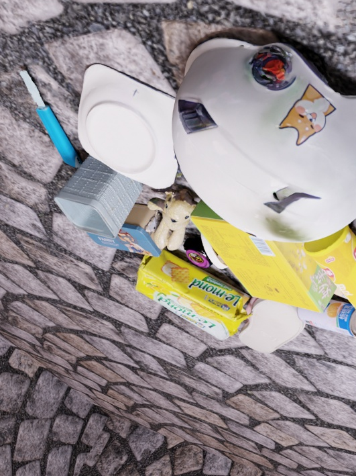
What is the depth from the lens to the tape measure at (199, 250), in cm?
112.1
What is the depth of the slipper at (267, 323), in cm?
123.1
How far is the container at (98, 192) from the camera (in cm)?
101.3
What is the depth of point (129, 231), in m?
1.125
